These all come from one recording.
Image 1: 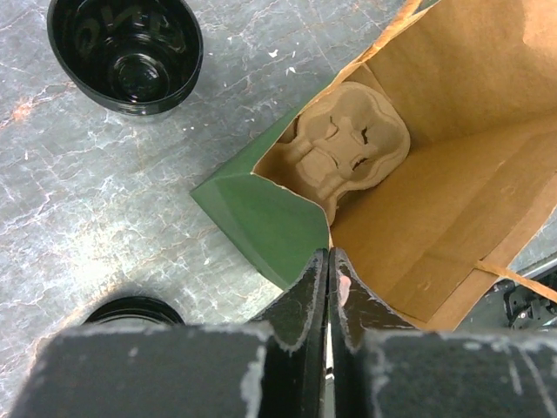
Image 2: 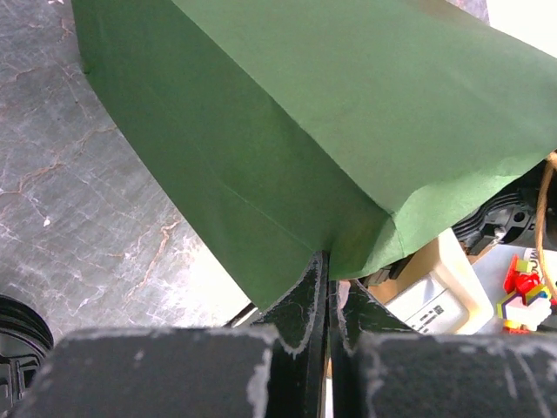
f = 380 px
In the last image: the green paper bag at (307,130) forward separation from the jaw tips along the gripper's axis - 21 millimetres.
